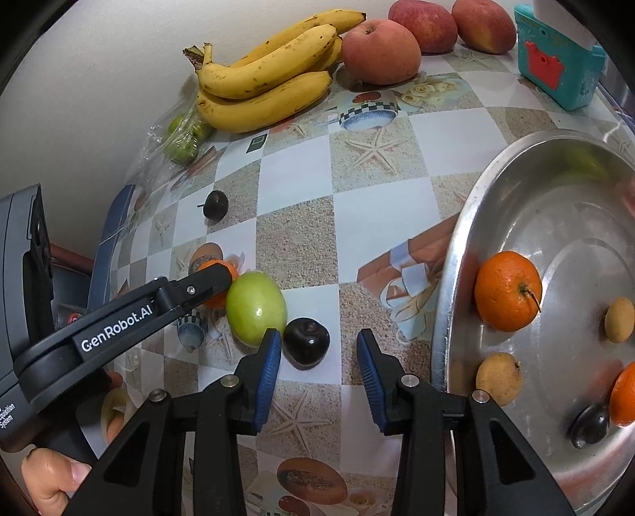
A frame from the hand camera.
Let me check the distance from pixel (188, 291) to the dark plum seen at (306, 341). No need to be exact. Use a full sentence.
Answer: Taking depth into account, pixel (188, 291) and the dark plum seen at (306, 341) are 7 cm apart.
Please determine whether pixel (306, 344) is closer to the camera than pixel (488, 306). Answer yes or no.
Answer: No.
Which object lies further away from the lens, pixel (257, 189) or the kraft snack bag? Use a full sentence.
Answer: There isn't a kraft snack bag in this view.
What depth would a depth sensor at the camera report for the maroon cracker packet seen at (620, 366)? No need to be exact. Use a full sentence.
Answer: No maroon cracker packet in view, so I can't say.
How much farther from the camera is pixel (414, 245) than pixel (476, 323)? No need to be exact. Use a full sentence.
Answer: The range offset of pixel (414, 245) beyond pixel (476, 323) is 3 cm.
